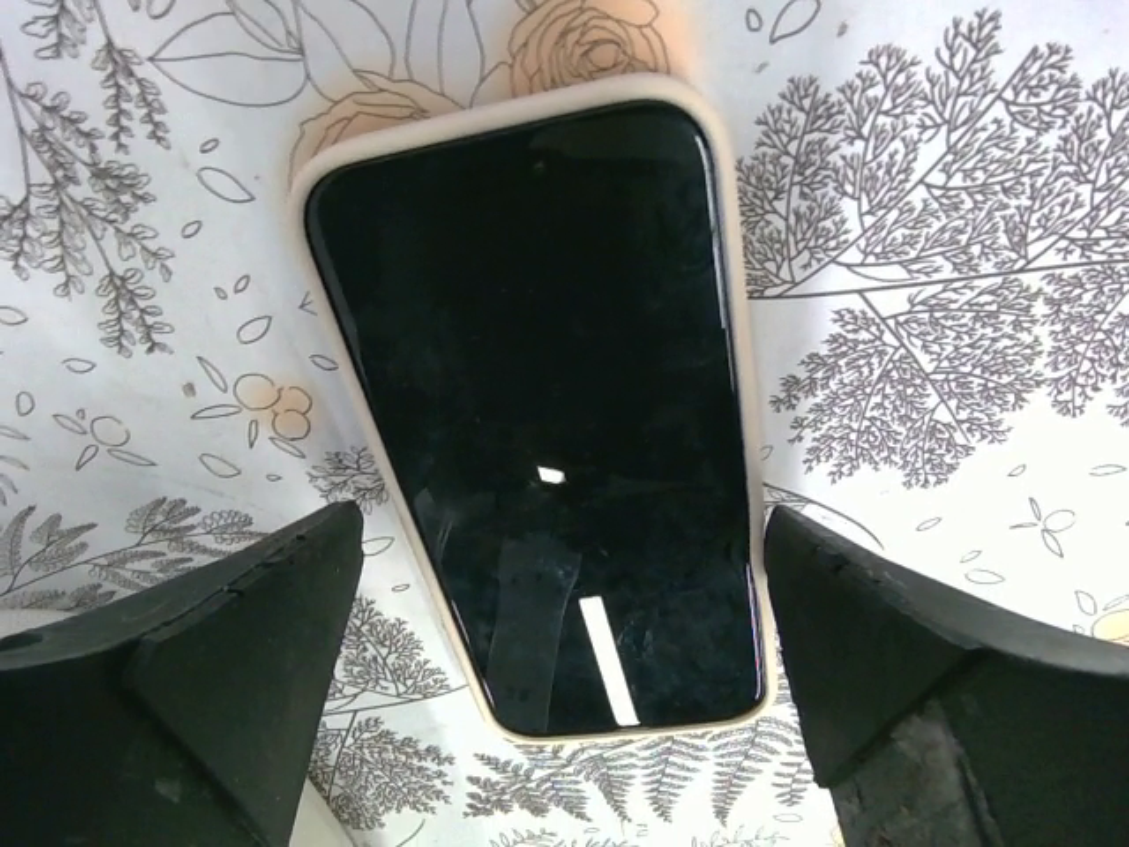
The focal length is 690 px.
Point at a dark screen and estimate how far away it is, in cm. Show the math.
Location: (547, 406)
Endpoints: (382, 465), (752, 383)
Size in the image = sqrt((752 - 382)**2 + (465 - 383)**2) = 379 px
Real size ~ 7.4 cm
Distance = focal length * real size / size in the image = 690 * 7.4 / 379 = 13.5 cm
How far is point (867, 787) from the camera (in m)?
0.10
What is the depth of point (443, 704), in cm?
19.3
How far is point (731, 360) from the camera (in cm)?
12.4
